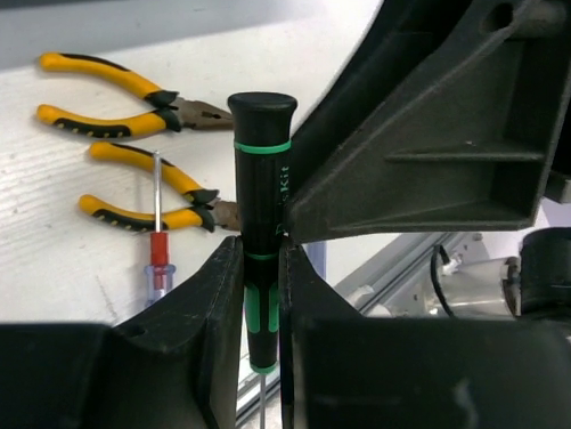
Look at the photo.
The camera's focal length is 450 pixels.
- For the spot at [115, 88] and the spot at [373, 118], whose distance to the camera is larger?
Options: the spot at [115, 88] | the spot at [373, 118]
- the spot at [115, 88]
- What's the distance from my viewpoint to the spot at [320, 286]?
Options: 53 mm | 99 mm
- 99 mm
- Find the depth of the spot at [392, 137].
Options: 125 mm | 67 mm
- 125 mm
